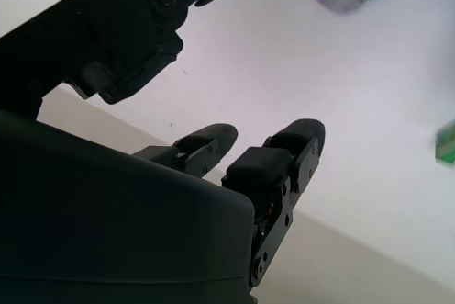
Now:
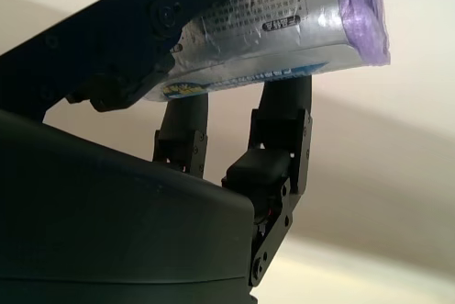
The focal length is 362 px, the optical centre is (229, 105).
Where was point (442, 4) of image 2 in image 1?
[377, 129]
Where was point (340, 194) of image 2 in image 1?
[284, 296]
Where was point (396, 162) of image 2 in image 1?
[339, 269]
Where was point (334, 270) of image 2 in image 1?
out of view
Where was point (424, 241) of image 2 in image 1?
out of view
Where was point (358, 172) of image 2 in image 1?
[302, 275]
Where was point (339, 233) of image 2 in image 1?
out of view
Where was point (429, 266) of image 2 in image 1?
out of view
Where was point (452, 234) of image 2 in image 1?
out of view
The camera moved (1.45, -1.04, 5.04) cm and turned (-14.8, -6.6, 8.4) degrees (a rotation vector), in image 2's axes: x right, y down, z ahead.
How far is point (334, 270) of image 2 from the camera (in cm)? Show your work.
Same point in image 1: out of view, so can't triangulate
Depth by eye ≈ 57.7 cm
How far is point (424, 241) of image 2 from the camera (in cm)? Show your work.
Same point in image 1: out of view, so can't triangulate
Depth by eye ≈ 64.4 cm
